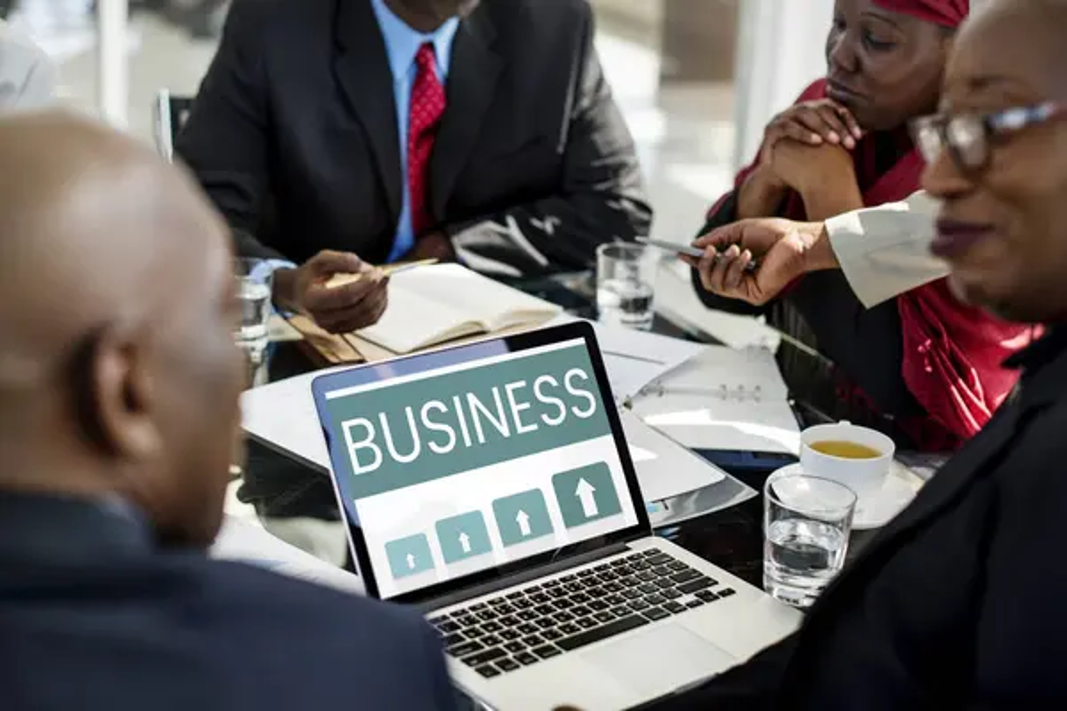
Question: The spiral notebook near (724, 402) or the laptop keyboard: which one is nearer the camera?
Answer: Going with the laptop keyboard.

